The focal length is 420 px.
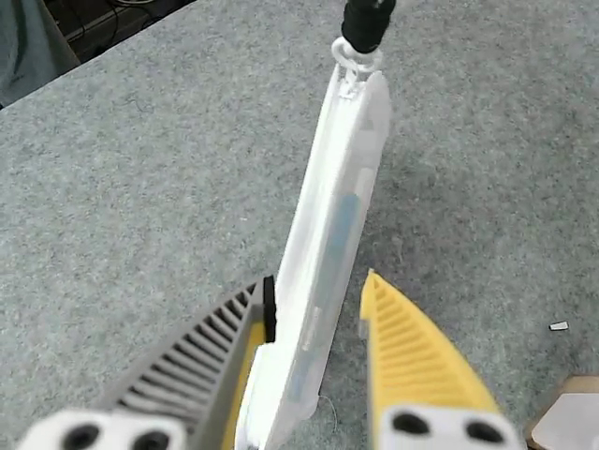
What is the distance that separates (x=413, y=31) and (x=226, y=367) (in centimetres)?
46.3

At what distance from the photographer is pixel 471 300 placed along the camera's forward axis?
342mm

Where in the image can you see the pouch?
[342,187]

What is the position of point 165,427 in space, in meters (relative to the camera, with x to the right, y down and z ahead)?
(-0.021, 0.035, 0.073)

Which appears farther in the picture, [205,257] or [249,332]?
[205,257]

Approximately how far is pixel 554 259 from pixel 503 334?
81mm

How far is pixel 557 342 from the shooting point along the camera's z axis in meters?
0.327

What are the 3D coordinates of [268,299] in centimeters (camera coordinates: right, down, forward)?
(-0.6, 2.3, 12.3)

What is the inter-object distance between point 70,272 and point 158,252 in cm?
7.6

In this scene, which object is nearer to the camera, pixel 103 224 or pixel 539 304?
pixel 539 304

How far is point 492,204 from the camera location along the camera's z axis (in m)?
0.375

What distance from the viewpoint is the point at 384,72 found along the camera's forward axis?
1.449 feet

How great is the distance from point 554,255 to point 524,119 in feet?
0.449

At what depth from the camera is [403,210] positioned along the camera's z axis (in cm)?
37.7

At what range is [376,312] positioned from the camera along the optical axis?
118 mm

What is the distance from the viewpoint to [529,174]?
1.263ft

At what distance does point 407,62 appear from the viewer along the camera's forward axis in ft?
1.460
